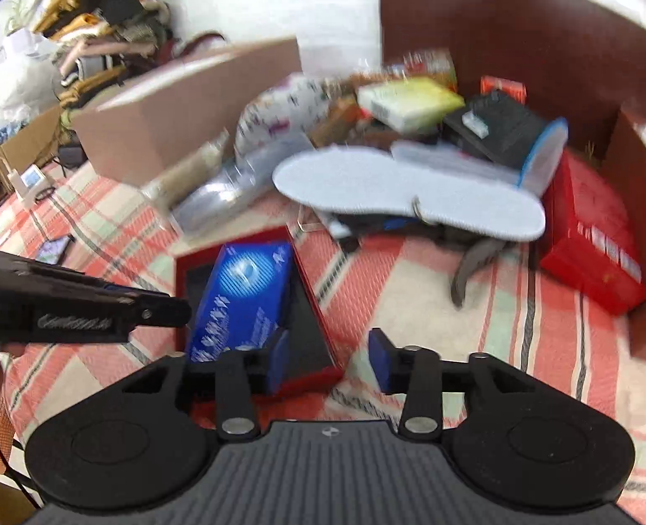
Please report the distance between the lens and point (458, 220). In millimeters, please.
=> Along the camera's viewing axis, point (458, 220) is 197 millimeters out.
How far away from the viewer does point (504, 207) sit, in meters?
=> In this image, the depth of point (504, 207) is roughly 0.195 meters.
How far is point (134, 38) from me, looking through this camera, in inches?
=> From the viewpoint of this photo, point (134, 38) is 16.6 inches away.
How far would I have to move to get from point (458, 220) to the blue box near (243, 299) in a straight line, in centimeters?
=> From point (458, 220) to the blue box near (243, 299) it is 15.5 centimeters.
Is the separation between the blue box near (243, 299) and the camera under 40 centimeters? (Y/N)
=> Y.
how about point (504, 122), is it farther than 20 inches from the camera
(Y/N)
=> N.
